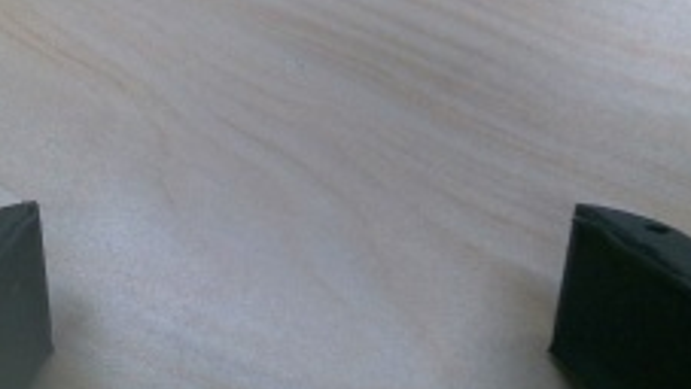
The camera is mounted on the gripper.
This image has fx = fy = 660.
pixel <19, 144> camera distance: 11.2 cm.
distance camera to pixel <190, 387>: 9.7 cm.
distance camera to pixel <409, 232>: 11.4 cm.
depth reading for pixel <543, 192>: 12.2 cm.
distance camera to pixel <473, 238>: 11.5 cm.
true distance pixel <473, 238> to pixel <114, 83>: 7.1 cm.
